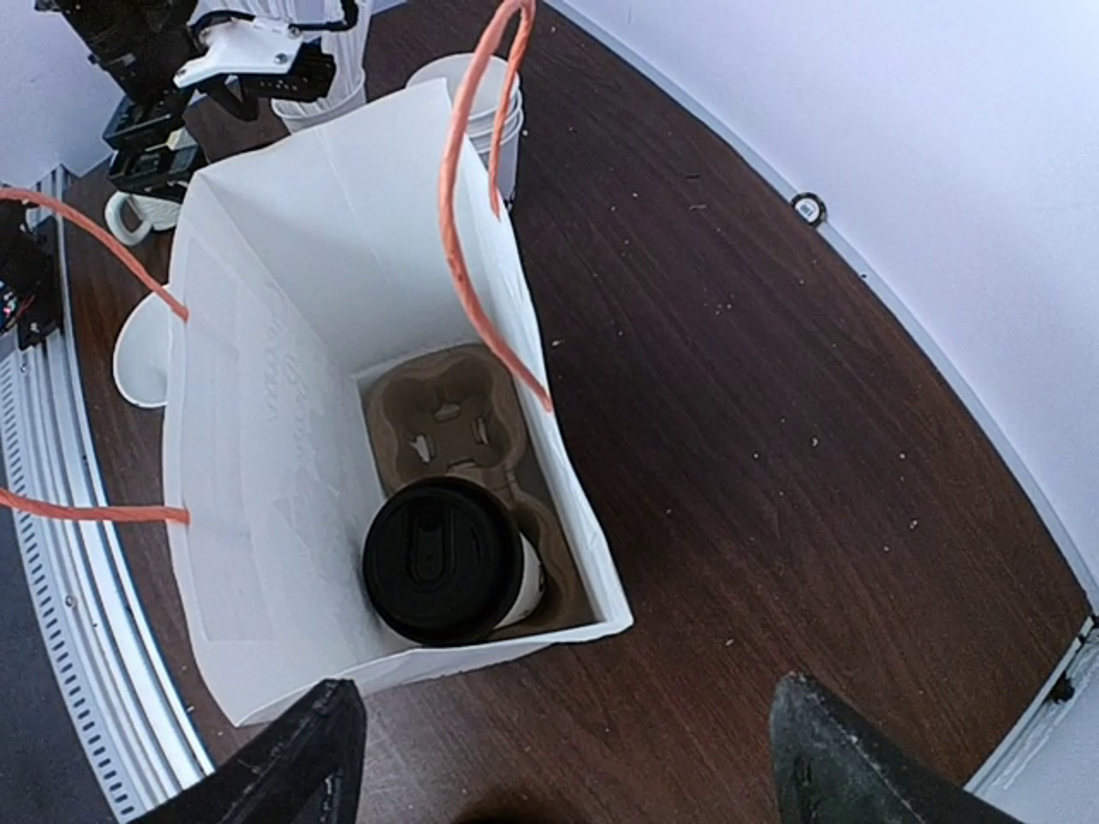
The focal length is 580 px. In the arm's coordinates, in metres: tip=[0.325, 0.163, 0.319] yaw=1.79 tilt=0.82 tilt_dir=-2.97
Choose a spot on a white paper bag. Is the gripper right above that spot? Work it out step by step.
White paper bag: at (311, 275)
Where the gripper would land: (548, 665)
Error right in the picture ≈ -0.125 m
Error up in the picture ≈ 0.191 m
Picture right, in the arm's axes = (cos(yaw), sin(yaw)) = (cos(1.79), sin(1.79)) = (-0.217, 0.976)
Picture up, in the arm's axes = (-sin(yaw), cos(yaw)) = (-0.976, -0.217)
Move = error right × picture right + error up × picture up = -0.125 × (-0.217, 0.976) + 0.191 × (-0.976, -0.217) = (-0.159, -0.163) m
Target = tip + move = (0.325, 0.163) + (-0.159, -0.163) = (0.166, 0.000) m
Distance to move = √((-0.159)² + (-0.163)²) = 0.228 m
Lined up (within 0.02 m)? 0.228 ≥ 0.02, so no
